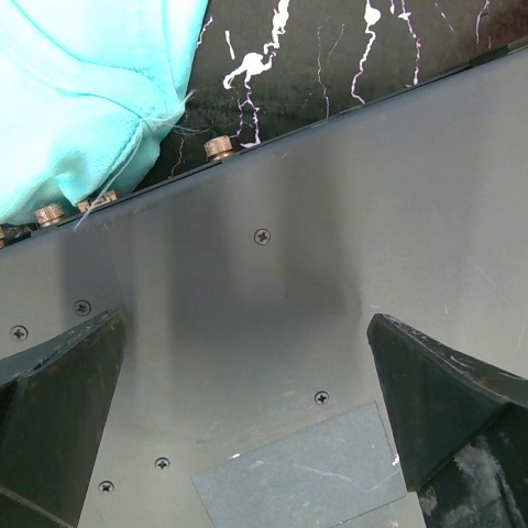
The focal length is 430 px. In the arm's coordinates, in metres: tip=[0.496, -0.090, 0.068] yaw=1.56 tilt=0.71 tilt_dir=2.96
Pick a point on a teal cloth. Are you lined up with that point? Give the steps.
Teal cloth: pixel (33, 98)
Going straight down, the gripper lands at: (244, 316)
Offset right in the image ≈ -0.074 m
Offset up in the image ≈ 0.076 m
Image right, in the arm's axes = (cos(yaw), sin(yaw)) = (cos(1.56), sin(1.56)) = (0.011, 1.000)
Image up, in the arm's axes = (-sin(yaw), cos(yaw)) = (-1.000, 0.011)
Move = offset right · image right + offset up · image up = -0.074 · (0.011, 1.000) + 0.076 · (-1.000, 0.011) = (-0.077, -0.073) m
Target = tip + move = (0.496, -0.090) + (-0.077, -0.073) = (0.419, -0.163) m
Distance to move = √((-0.077)² + (-0.073)²) = 0.106 m
Lined up (within 0.02 m)? 0.106 ≥ 0.02, so no
